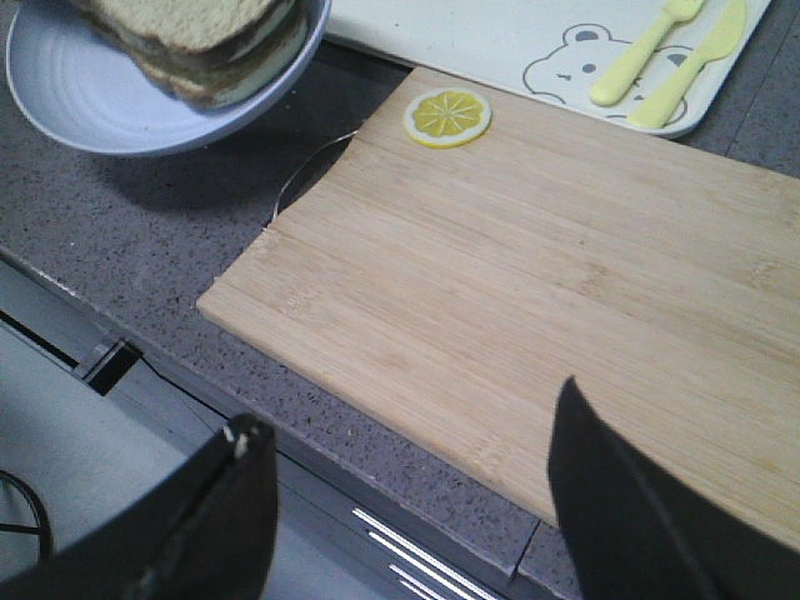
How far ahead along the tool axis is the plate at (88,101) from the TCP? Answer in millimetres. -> Approximately 337 mm.
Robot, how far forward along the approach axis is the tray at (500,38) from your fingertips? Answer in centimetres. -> Approximately 42.1 cm.
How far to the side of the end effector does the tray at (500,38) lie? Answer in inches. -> Right: 3.0 in.
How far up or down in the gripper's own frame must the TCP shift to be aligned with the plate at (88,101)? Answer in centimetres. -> Up: 4.0 cm.
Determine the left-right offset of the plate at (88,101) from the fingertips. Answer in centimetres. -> Left: 21.4 cm.
